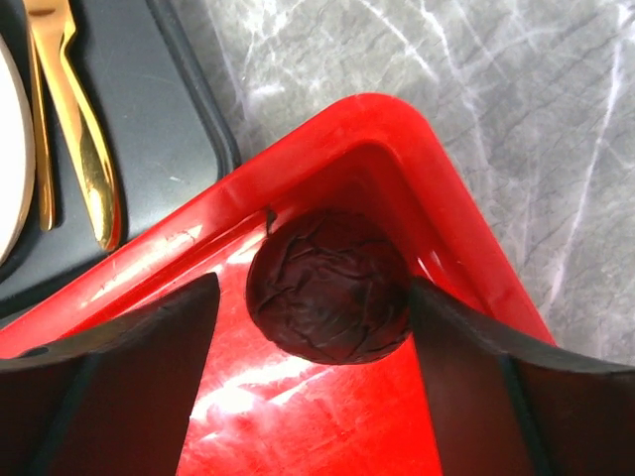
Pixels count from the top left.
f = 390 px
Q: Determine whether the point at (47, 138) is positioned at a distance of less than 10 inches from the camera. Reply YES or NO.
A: YES
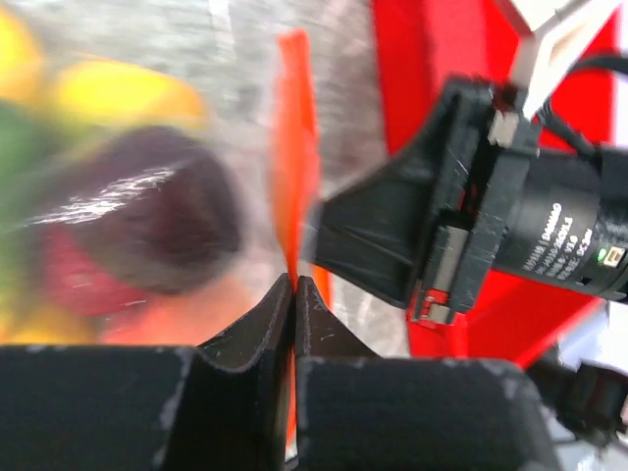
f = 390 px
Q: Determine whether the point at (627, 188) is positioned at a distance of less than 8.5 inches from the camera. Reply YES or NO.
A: YES
